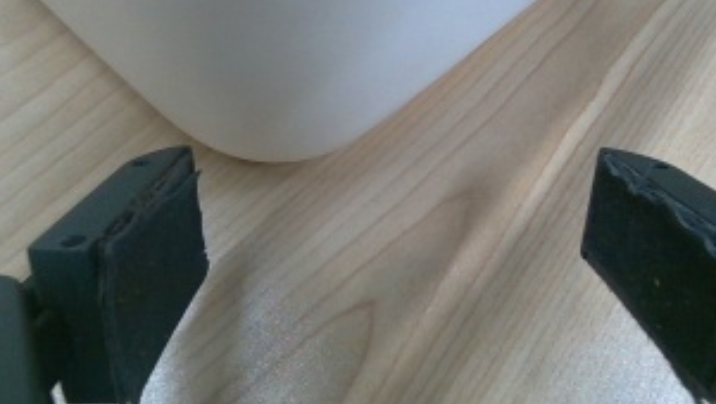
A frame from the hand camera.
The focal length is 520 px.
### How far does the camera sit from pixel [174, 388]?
10.7 cm.

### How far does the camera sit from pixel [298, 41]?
8.9 cm.

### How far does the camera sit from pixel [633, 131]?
15.0 cm.

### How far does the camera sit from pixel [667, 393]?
11.6 cm.

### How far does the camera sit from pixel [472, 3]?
11.8 cm.

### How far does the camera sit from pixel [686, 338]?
7.7 cm.

